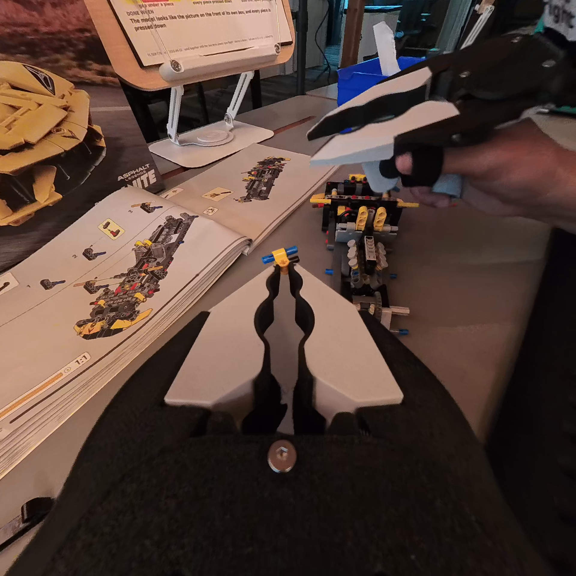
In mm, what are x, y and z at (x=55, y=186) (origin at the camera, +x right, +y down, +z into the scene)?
(-262, -115, 273)

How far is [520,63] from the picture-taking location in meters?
0.152

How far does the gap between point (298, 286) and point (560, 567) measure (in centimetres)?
17.2

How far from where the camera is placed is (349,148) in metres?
0.181

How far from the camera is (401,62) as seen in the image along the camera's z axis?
52.9 centimetres

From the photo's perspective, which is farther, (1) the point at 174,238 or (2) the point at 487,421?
(1) the point at 174,238

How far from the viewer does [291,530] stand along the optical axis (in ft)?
0.133

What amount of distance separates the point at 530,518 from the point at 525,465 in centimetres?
2.5

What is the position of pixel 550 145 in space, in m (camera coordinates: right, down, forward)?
(0.193, -0.105, 0.178)

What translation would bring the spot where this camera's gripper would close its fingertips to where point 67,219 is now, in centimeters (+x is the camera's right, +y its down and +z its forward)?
(-26.8, -6.9, 14.1)

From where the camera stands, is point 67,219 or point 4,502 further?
point 67,219

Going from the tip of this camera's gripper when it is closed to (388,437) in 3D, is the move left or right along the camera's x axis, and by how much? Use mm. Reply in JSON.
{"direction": "right", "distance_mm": 23}

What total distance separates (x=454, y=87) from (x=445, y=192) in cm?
8.6

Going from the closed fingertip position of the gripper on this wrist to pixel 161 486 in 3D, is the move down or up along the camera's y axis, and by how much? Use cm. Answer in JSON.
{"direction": "down", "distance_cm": 5.2}

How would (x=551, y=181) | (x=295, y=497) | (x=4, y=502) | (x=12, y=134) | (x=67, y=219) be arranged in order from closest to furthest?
(x=295, y=497) → (x=4, y=502) → (x=551, y=181) → (x=12, y=134) → (x=67, y=219)

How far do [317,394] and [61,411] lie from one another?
0.208 m

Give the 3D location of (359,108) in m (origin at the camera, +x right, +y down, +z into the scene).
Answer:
(0.058, -0.147, 0.197)

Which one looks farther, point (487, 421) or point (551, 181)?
point (551, 181)

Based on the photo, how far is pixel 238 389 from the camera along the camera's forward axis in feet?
0.218

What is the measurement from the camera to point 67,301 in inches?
9.26

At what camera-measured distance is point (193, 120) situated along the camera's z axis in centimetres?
242.4

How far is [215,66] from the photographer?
35.2 cm

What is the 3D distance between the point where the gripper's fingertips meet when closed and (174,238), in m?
0.182

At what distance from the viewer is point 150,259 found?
0.261 meters

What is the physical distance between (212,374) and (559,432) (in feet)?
0.668

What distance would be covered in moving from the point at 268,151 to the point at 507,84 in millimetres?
383

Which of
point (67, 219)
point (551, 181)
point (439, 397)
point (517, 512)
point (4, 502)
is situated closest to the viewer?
point (439, 397)
